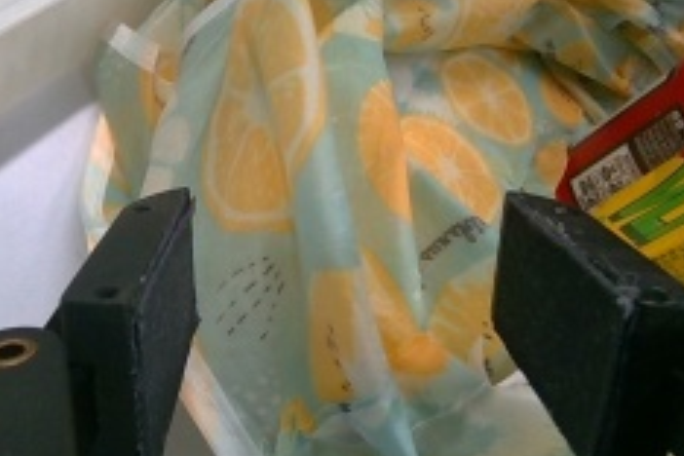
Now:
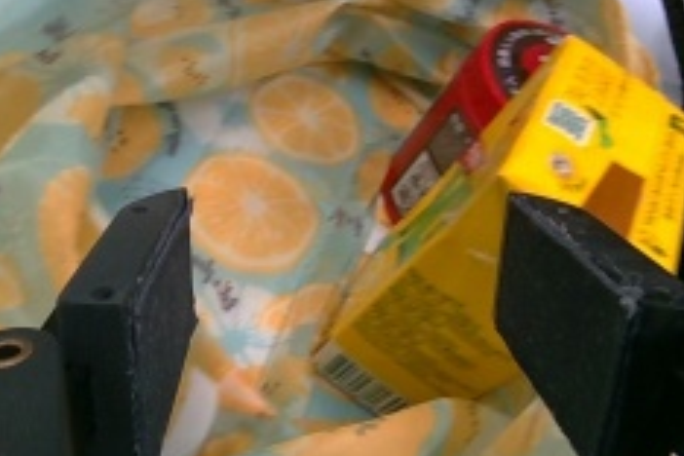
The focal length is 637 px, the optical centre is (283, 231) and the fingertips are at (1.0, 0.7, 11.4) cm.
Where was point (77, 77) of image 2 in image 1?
out of view
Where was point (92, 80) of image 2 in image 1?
[373, 4]
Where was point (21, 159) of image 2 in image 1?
[334, 63]
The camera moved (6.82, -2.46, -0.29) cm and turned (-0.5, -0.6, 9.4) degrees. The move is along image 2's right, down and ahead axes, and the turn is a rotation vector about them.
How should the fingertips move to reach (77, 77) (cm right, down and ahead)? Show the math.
Match in image 1: out of view, so can't triangulate
Depth ≈ 17.1 cm
Right of the camera = (x - centre x) * depth / focal length = (77 - 283) * 17.1 / 637 = -5.5 cm
Down from the camera = (y - centre y) * depth / focal length = (77 - 231) * 17.1 / 637 = -4.1 cm
From the fingertips = (right, down, depth) - fingertips = (-5.5, -4.1, 17.1) - (1.0, 0.7, 11.4) = (-6.5, -4.8, 5.7) cm
Would closing now pinch that exact spot? no
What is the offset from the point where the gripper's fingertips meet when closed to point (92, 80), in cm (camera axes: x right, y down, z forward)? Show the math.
Match in image 1: (373, 4)
Lens distortion: small
Without the rotation = (373, 4) rotated by (0.5, 0.6, -9.4) degrees = (341, -15)
Parallax in x = 341 - 92 = 249 px
Pixels from centre = 341 - 283 = 58 px
Depth = (focal length * move right - pixels from centre * move ahead) / parallax = (637 * 6.82 - 58 * (-0.29)) / 249 = (4344.34 - (-16.82)) / 249 = 4361.16 / 249 = 17.5 cm
Right of the camera = (x - centre x) * depth / focal length = (92 - 283) * 17.5 / 637 = -5.2 cm
Down from the camera = (y - centre y) * depth / focal length = (80 - 231) * 17.5 / 637 = -4.1 cm
From the fingertips = (right, down, depth) - fingertips = (-5.2, -4.1, 17.5) - (1.0, 0.7, 11.4) = (-6.2, -4.8, 6.1) cm
Would closing now pinch that exact spot? no
